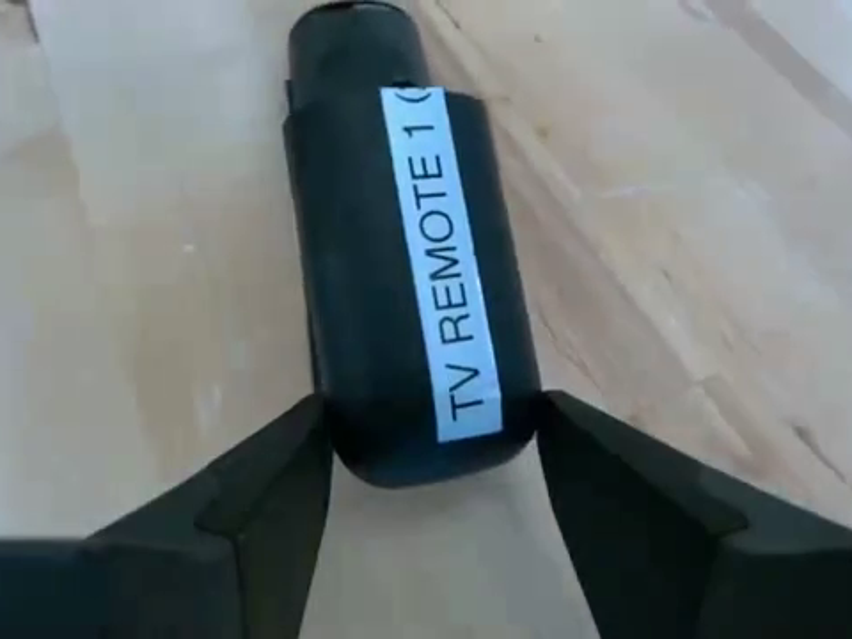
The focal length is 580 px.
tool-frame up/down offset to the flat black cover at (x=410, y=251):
3.2 cm up.
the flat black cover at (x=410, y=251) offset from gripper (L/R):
0.6 cm left.
